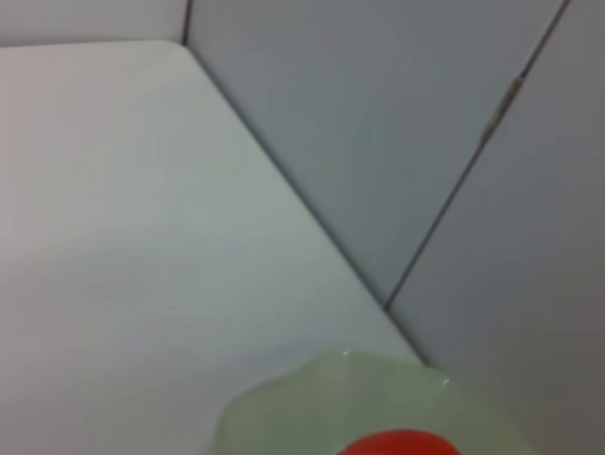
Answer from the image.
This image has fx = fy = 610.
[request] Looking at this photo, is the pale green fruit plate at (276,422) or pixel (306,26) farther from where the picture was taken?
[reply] pixel (306,26)
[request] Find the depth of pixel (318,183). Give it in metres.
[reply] 0.549
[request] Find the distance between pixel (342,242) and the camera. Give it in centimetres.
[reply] 53.5
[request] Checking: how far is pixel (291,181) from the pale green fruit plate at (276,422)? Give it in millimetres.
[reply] 257
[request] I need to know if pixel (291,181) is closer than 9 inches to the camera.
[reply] no
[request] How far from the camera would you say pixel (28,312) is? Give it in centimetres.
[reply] 40.4
